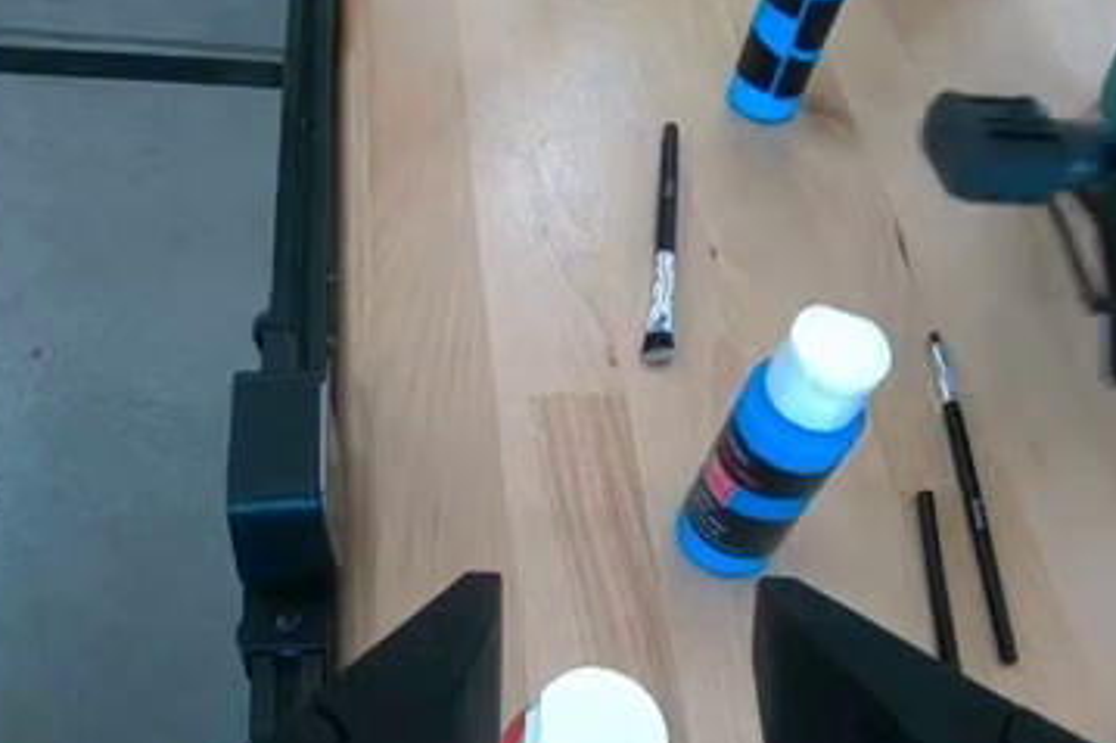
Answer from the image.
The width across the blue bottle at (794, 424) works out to 1.2 inches.
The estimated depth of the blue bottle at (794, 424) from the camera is 10.5 inches.
